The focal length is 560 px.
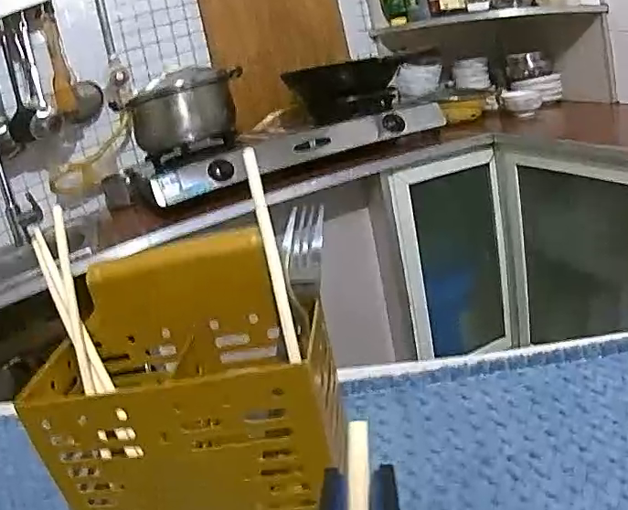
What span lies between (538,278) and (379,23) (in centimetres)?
97.4

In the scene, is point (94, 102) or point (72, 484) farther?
point (94, 102)

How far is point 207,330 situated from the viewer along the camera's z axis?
0.30m

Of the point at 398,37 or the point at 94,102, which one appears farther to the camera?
the point at 398,37

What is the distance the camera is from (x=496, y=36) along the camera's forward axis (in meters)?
1.75

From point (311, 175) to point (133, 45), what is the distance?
2.365ft

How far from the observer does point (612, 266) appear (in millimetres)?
1105

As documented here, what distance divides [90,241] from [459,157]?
84.4 cm

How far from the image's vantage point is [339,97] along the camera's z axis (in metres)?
1.36

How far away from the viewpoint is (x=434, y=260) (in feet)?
4.37

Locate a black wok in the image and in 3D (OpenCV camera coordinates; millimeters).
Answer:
(345, 79), at (70, -428, 1318)

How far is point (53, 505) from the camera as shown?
35.0 cm

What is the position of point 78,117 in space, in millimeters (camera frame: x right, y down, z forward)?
(-635, -385, 1401)

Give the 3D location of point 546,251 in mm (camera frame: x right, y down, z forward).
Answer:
(564, -19, 1296)

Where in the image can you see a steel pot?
(182, 108)

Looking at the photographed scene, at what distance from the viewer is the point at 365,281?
52.66 inches

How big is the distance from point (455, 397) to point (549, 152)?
0.93m

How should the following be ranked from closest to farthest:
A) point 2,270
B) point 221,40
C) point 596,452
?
1. point 596,452
2. point 2,270
3. point 221,40

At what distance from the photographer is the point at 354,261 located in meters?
1.31
